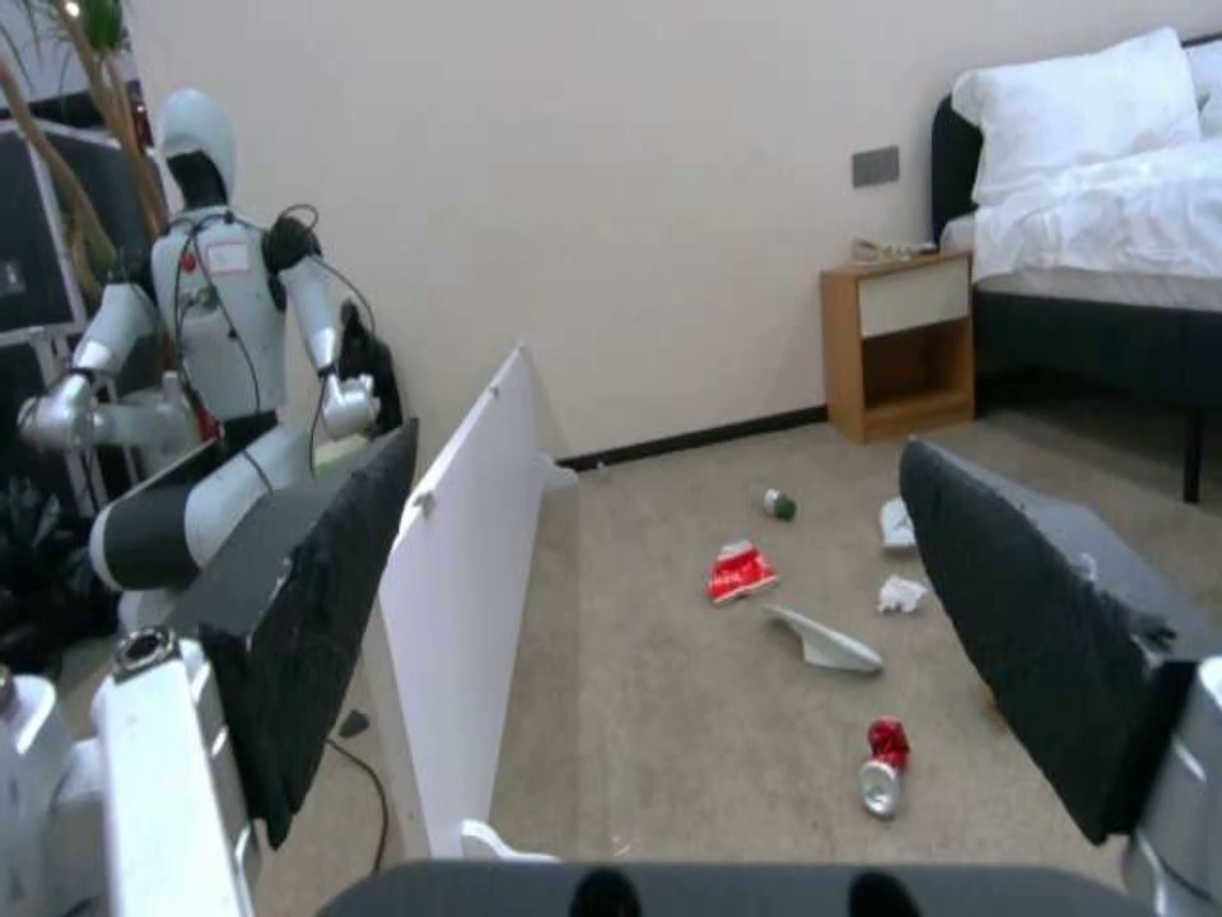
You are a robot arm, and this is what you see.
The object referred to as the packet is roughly 0.15 m long.
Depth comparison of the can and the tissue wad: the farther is the tissue wad.
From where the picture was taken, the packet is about 1.43 m away.
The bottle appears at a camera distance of 1.71 m.
